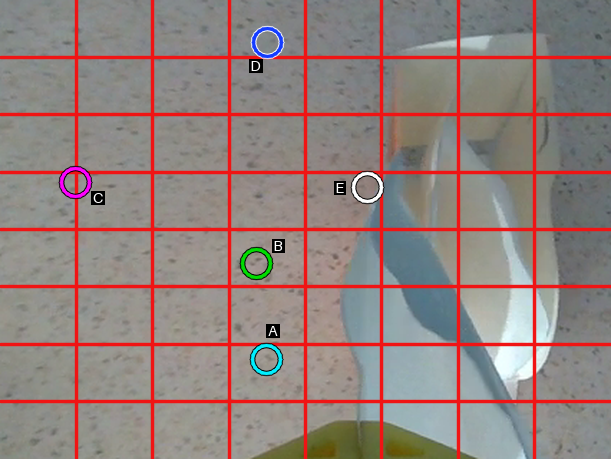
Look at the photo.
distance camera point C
30.6 centimetres.
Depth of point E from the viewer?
28.9 centimetres.
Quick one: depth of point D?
31.4 centimetres.
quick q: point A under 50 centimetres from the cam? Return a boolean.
True
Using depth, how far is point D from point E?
10.0 centimetres.
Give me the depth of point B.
28.6 centimetres.
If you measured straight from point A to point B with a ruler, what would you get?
4.8 centimetres.
